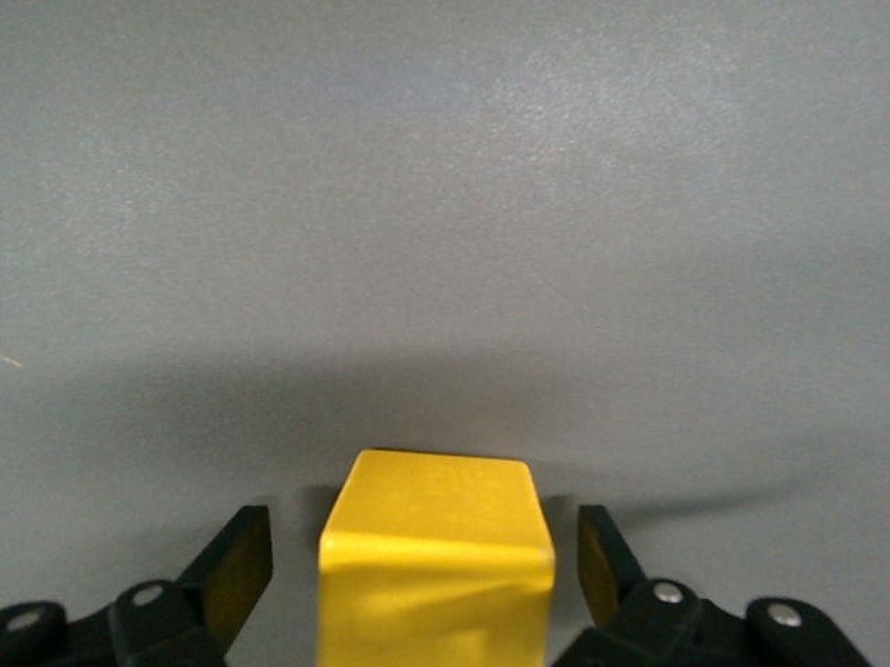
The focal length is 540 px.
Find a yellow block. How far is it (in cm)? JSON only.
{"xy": [437, 549], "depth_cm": 10.5}
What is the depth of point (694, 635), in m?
0.10
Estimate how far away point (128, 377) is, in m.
0.15
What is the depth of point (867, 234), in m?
0.15
